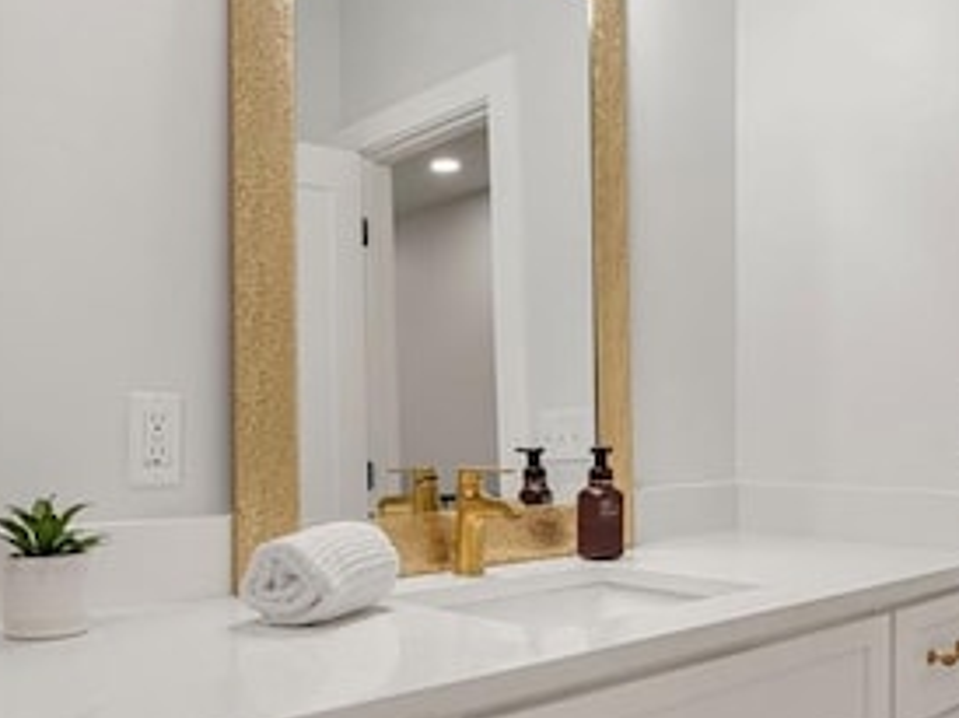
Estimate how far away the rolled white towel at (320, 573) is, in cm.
120.0
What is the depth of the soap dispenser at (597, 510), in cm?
177.9
